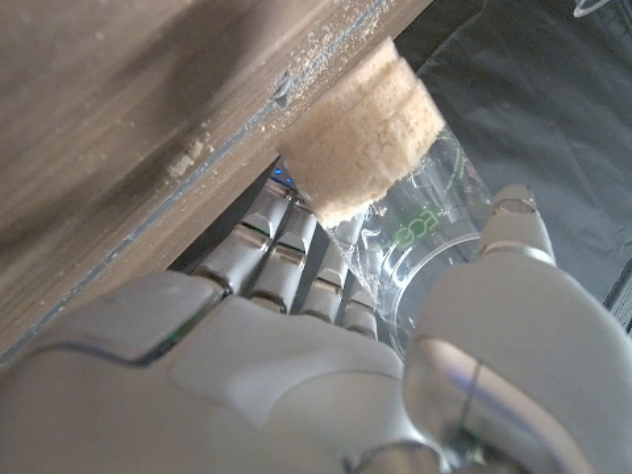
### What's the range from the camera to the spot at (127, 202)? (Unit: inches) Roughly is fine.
7 in

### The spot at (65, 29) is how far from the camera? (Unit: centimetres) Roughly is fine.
7 cm

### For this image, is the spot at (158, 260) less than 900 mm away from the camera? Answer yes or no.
yes

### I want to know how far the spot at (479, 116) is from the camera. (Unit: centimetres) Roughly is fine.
64 cm

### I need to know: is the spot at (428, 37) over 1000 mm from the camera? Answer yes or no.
no

